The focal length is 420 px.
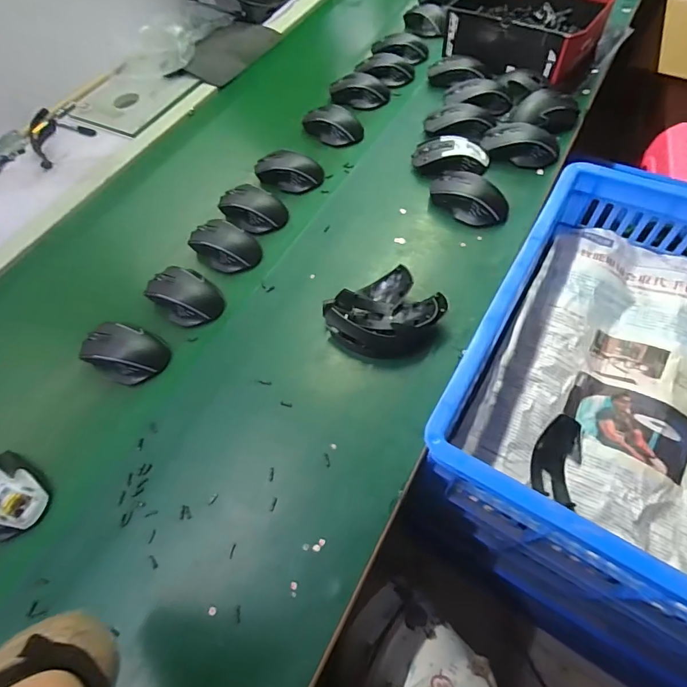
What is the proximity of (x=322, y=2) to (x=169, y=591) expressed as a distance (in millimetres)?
1236

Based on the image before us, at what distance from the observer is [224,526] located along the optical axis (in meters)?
0.444

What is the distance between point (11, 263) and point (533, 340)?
0.834 m

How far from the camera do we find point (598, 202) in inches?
23.37

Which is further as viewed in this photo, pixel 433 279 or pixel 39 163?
pixel 39 163

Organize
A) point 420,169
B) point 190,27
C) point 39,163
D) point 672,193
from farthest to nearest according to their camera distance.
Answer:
point 190,27 > point 39,163 > point 420,169 > point 672,193

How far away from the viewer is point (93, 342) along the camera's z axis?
55.3 cm

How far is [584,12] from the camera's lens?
771 mm

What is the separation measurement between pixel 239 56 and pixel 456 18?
1.649 feet

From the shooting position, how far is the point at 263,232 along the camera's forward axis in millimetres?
643

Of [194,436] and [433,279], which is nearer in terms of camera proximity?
[194,436]

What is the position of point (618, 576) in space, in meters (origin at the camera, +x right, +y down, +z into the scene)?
(0.267, 0.226, 0.428)

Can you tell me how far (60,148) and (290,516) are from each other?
0.832m

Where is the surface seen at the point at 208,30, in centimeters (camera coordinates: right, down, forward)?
(-31.9, -73.5, 96.0)

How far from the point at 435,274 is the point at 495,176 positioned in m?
0.215

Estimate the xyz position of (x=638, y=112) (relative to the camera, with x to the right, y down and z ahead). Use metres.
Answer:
(0.906, -0.714, 1.292)

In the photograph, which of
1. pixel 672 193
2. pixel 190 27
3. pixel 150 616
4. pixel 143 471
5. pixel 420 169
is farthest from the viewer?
pixel 190 27

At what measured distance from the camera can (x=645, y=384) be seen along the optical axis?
52.9 centimetres

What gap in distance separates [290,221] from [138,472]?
1.338 feet

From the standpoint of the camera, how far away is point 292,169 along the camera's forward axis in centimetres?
68.0

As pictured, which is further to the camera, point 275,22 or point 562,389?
point 275,22

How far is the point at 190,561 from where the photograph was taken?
1.411ft

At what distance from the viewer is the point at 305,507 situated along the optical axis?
446mm
